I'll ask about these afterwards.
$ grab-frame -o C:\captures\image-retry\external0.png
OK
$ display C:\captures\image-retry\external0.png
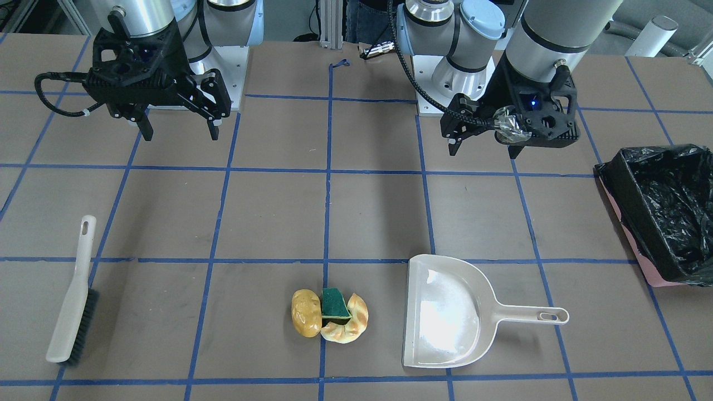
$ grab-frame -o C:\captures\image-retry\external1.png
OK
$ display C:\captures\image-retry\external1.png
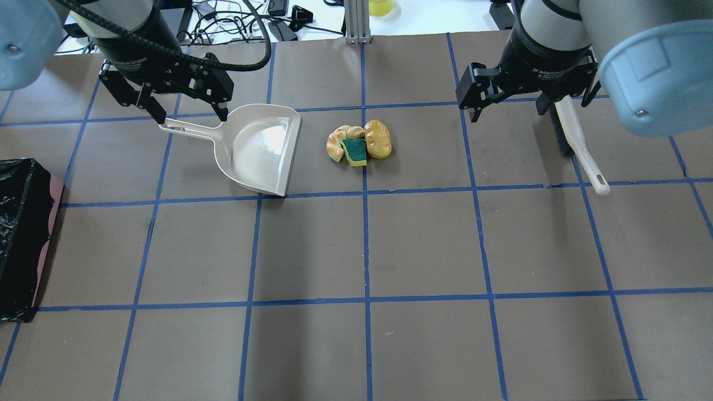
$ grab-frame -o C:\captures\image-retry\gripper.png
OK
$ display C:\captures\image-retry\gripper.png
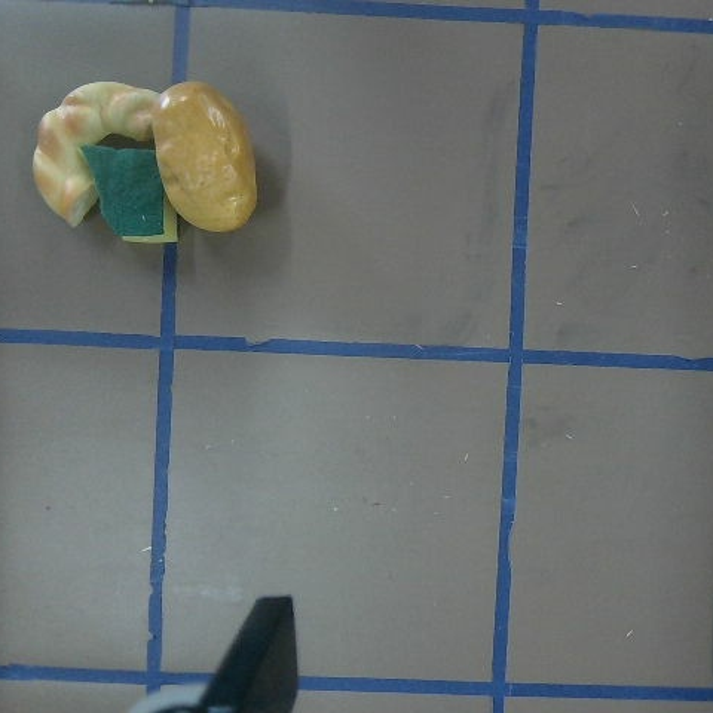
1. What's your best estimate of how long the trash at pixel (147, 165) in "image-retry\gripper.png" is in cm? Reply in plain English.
Around 6.4 centimetres, longest side.
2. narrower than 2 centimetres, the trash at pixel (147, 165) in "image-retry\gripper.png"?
no
